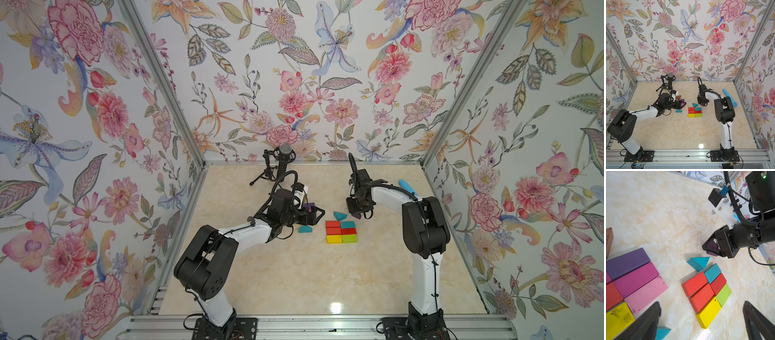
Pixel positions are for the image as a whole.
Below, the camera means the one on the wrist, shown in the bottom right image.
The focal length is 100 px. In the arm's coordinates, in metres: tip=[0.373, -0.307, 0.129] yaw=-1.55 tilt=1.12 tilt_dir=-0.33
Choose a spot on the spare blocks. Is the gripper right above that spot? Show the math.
Spare blocks: at (612, 285)
Spot straight below the gripper: (666, 310)
Gap right in the picture ~ -0.088 m
Gap up in the picture ~ 0.028 m
Picture right, in the arm's axes = (cos(yaw), sin(yaw)) = (cos(-1.55), sin(-1.55)) = (0.021, -1.000)
Picture up, in the arm's axes = (-sin(yaw), cos(yaw)) = (1.000, 0.021)
Move = gap right * picture right + gap up * picture up = -0.088 * (0.021, -1.000) + 0.028 * (1.000, 0.021) = (0.026, 0.089) m
Target = tip + move = (0.373, -0.307) + (0.026, 0.089) = (0.399, -0.218) m
Distance to move = sqrt(0.026**2 + 0.089**2) = 0.093 m
Lined up (within 0.02 m)? 0.093 >= 0.02, so no
